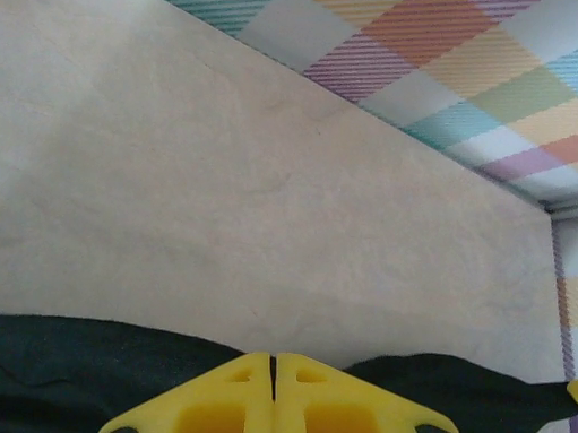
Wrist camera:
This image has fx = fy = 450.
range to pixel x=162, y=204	34.8 centimetres
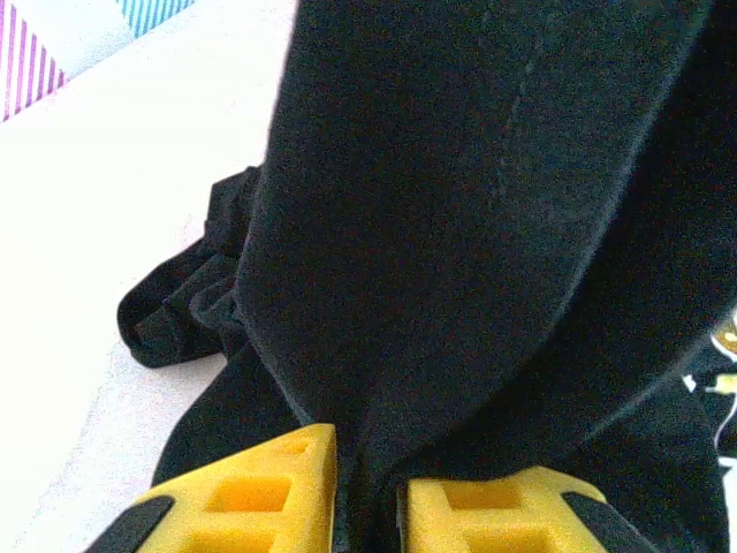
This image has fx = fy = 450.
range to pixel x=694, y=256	5.0 centimetres
